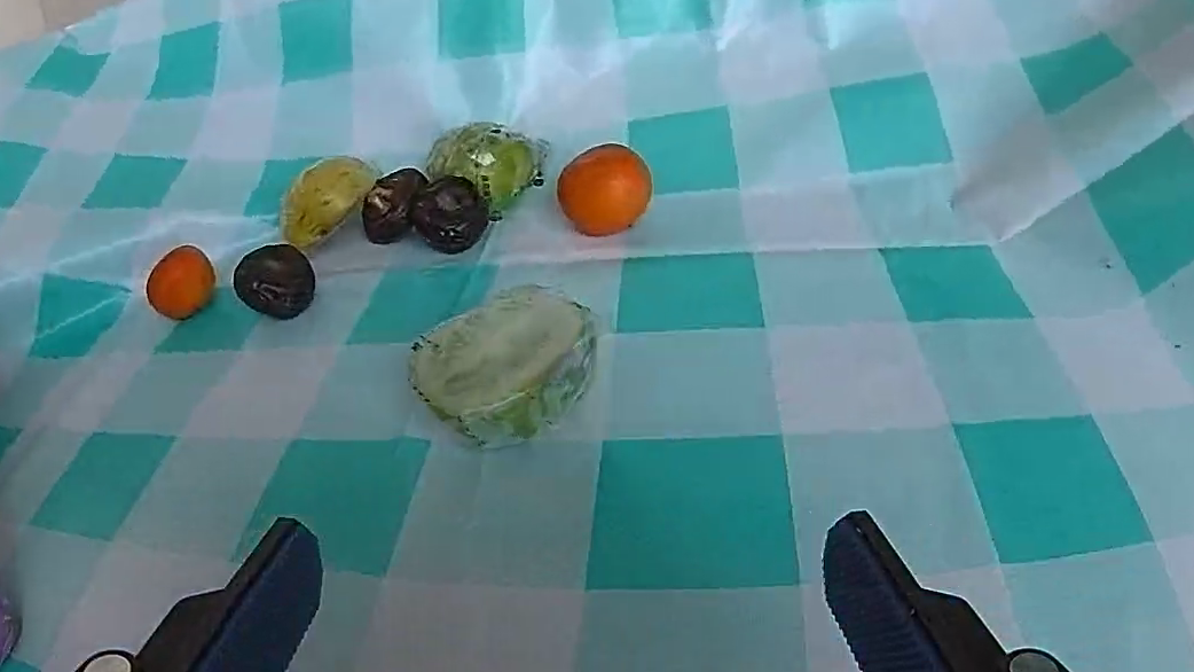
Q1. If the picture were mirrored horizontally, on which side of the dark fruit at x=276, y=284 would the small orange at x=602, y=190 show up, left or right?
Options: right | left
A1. left

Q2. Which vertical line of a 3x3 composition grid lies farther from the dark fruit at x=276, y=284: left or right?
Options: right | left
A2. right

